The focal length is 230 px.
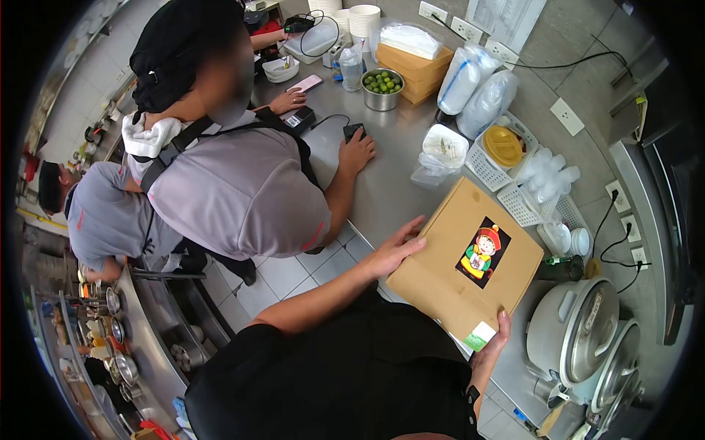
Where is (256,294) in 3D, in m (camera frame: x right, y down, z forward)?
(-0.809, 0.556, 1.544)

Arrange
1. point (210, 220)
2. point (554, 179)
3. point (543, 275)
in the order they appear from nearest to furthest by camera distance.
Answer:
point (210, 220)
point (554, 179)
point (543, 275)

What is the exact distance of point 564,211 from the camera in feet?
2.19

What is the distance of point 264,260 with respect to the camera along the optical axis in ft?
5.28

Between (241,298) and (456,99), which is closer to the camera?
(456,99)

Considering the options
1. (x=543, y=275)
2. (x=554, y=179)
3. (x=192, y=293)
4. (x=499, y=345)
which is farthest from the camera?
(x=192, y=293)

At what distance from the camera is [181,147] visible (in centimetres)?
24.0

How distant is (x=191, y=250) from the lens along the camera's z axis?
146.1 centimetres

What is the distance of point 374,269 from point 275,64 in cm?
101.2

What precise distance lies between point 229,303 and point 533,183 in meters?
2.11

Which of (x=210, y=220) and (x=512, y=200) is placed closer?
(x=210, y=220)

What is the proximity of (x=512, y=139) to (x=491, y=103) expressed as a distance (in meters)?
0.17

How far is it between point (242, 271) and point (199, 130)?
1377 millimetres

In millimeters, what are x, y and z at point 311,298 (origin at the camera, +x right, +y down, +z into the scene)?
(-93, 143, 399)

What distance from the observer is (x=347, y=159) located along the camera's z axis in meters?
0.68

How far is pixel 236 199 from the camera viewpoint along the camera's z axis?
28.3 centimetres

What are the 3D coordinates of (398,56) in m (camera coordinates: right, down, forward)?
(0.133, -0.588, 0.628)

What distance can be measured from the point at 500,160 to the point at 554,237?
360 millimetres

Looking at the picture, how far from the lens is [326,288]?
0.40 m

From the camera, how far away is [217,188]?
26.4 centimetres

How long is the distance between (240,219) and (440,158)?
62.7cm

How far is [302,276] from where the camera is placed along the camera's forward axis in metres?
1.56
